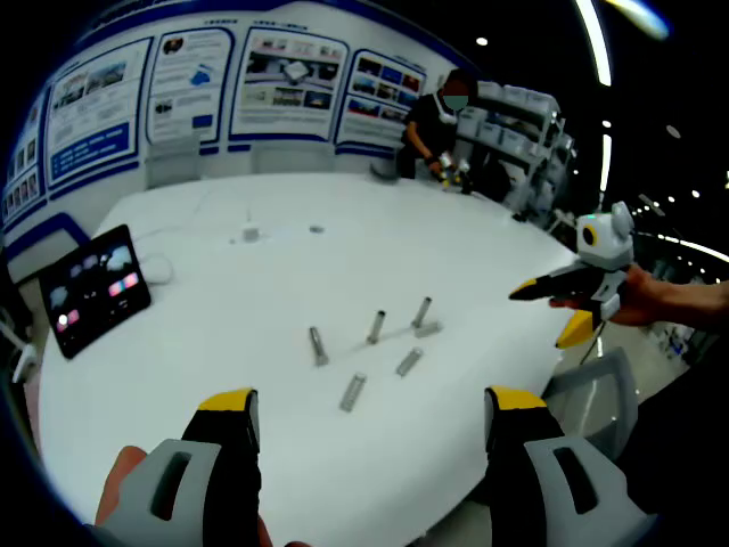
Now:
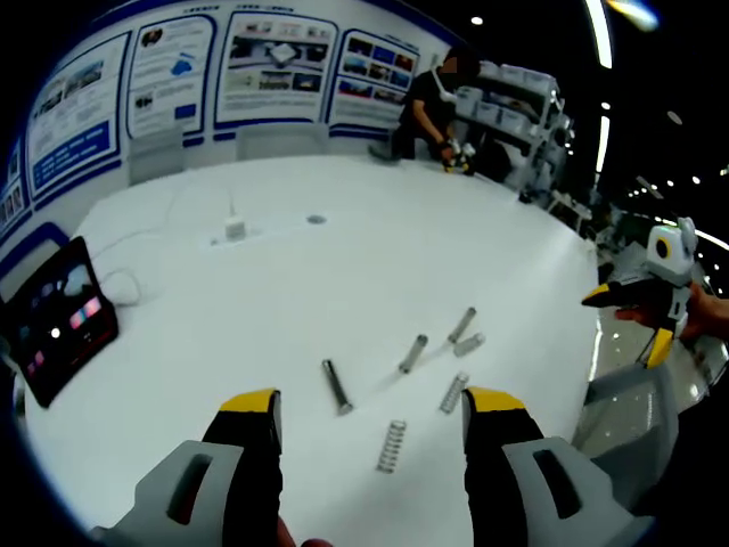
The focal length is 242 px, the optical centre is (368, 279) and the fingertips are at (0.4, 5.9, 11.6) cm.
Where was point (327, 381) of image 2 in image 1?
[311, 341]
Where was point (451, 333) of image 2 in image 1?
[414, 319]
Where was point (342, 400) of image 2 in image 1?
[320, 354]
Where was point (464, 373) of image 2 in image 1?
[419, 348]
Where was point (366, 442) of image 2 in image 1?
[334, 387]
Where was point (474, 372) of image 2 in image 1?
[431, 350]
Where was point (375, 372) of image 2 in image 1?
[348, 340]
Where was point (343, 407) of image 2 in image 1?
[320, 358]
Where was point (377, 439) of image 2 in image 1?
[342, 385]
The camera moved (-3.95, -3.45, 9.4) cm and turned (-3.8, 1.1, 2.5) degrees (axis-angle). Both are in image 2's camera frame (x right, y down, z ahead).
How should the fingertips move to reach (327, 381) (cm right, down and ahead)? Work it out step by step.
Same point in image 1: (311, 341)
Lens distortion: small
Corrected for the turn = (311, 341) rotated by (3.8, -1.1, -2.5) degrees = (309, 327)
Shift in y = 327 - 381 = -54 px
Pixels from centre = 327 - 279 = 48 px
Depth = (focal length * move down - pixels from centre * move ahead) / shift = (242 * (-3.45) - 48 * 9.4) / (-54) = (-834.9 - 451.2) / (-54) = -1286.1 / (-54) = 23.8 cm
Right of the camera ≈ -4.3 cm
Down from the camera ≈ 10.8 cm
Offset = (right, down, depth) - fingertips = (-4.3, 10.8, 23.8) - (0.4, 5.9, 11.6) = (-4.7, 4.9, 12.2) cm
Would closing now pinch that exact spot? no
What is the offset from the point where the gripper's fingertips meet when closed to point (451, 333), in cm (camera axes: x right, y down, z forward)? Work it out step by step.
Same point in image 1: (414, 319)
Lens distortion: too large to triangulate
Depth ≈ 30.1 cm
Right of the camera ≈ 11.0 cm
Down from the camera ≈ 7.1 cm
Offset = (right, down, depth) - fingertips = (11.0, 7.1, 30.1) - (0.4, 5.9, 11.6) = (10.6, 1.2, 18.5) cm
Would closing now pinch that exact spot? no
